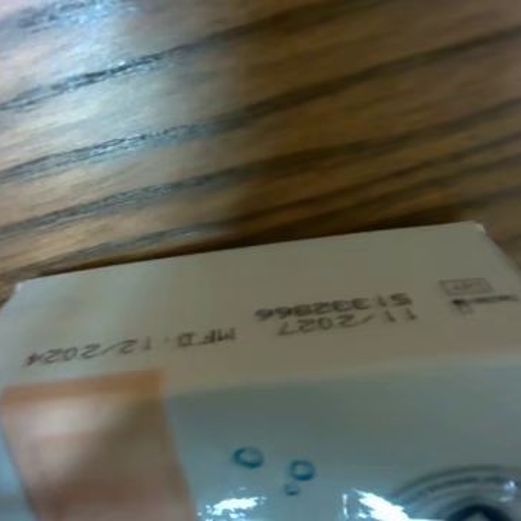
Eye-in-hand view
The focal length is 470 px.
the white box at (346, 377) offset left or right of the gripper: Right by 1.1cm.
the white box vertical misalignment, end effector frame: Up by 4.0cm.
